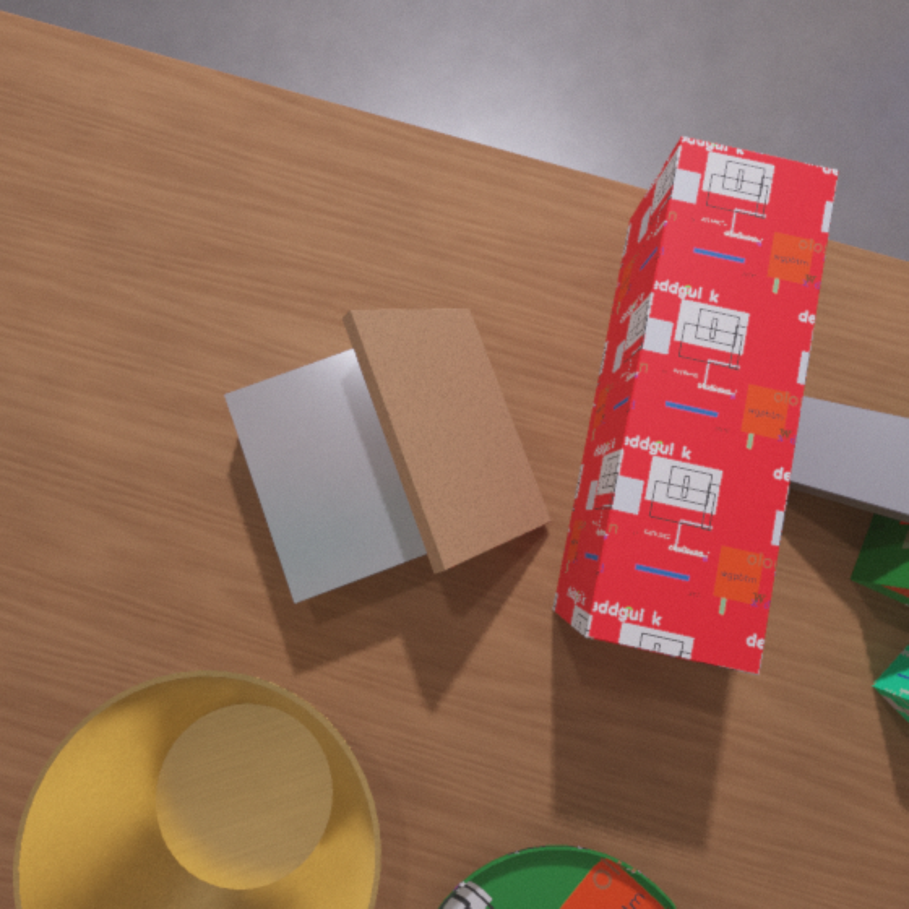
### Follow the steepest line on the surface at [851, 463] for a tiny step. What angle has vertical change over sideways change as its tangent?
About 33°

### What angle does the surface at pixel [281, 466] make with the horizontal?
About 0°

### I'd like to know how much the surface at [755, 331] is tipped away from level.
About 0°

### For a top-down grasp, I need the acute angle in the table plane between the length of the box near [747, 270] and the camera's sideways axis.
About 78°

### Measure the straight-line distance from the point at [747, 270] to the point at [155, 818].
About 41.3 centimeters

